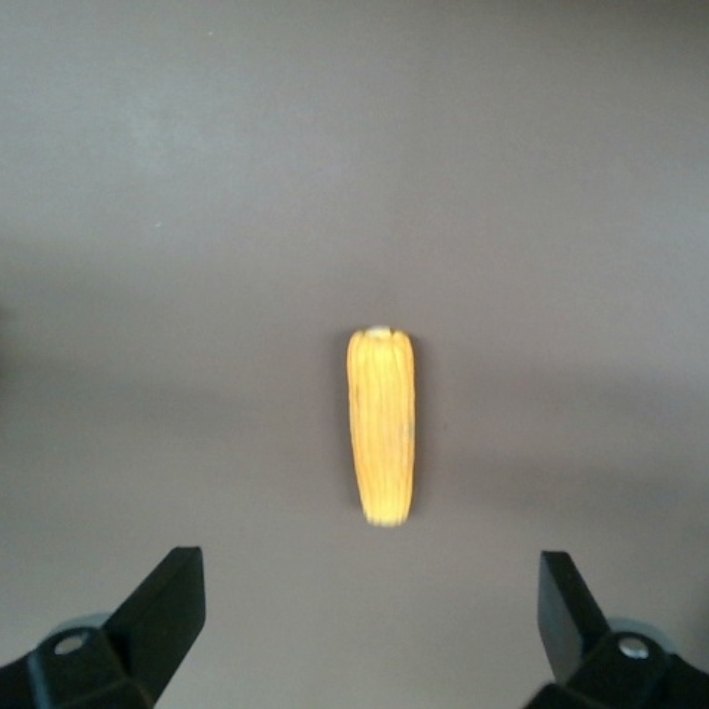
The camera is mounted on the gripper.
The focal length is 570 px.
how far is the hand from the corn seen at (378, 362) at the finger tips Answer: 10.4 inches
